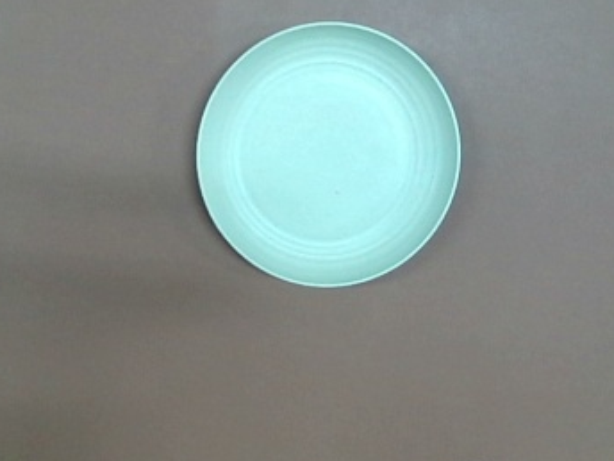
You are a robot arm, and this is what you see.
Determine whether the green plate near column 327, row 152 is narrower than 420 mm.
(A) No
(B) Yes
B
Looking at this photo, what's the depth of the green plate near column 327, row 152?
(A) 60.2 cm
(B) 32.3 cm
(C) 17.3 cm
A
